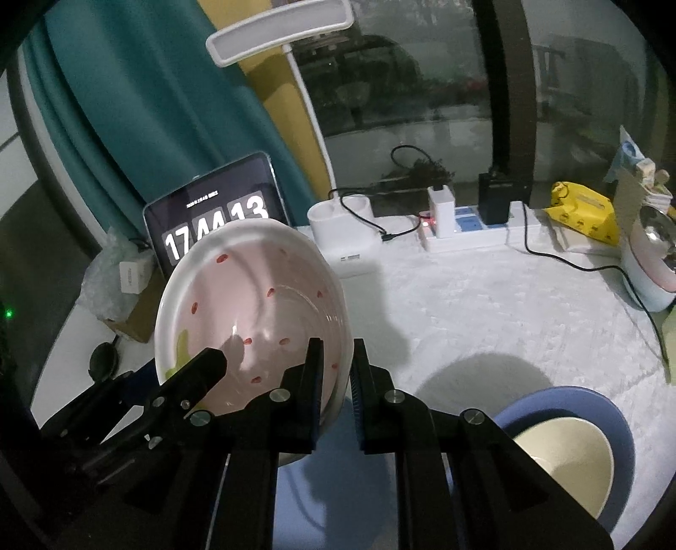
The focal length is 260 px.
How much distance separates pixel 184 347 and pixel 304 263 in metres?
0.09

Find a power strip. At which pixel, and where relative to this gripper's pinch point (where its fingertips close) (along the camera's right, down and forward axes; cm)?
(473, 237), offset (19.0, -8.9, 19.1)

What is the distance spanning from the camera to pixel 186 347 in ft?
0.44

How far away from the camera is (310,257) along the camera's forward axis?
0.13 m

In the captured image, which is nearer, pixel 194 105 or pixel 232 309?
pixel 232 309

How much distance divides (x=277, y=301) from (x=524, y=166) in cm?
49.3

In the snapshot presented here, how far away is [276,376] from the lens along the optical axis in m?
0.15

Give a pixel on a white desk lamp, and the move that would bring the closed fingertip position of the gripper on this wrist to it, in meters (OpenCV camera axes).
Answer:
(338, 237), offset (0.004, -0.090, 0.235)

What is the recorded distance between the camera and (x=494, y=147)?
1.299ft

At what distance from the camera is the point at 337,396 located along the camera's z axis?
93 mm

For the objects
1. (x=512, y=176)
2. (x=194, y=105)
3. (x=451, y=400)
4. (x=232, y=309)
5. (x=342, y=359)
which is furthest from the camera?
(x=512, y=176)

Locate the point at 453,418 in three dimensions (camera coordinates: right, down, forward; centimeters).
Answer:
(3.8, 4.6, 6.9)

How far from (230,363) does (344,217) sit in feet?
0.81

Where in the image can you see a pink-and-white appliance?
(651, 262)

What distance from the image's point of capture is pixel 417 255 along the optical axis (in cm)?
35.0

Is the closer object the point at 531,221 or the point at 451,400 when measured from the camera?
the point at 451,400

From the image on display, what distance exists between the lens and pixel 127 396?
100 millimetres

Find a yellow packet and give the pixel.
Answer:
(587, 212)

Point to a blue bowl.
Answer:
(609, 406)

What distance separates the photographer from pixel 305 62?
51.05 inches

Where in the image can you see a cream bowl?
(566, 457)

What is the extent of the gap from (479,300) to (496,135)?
0.34 metres

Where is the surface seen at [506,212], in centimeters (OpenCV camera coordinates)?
(23.7, -8.7, 29.5)
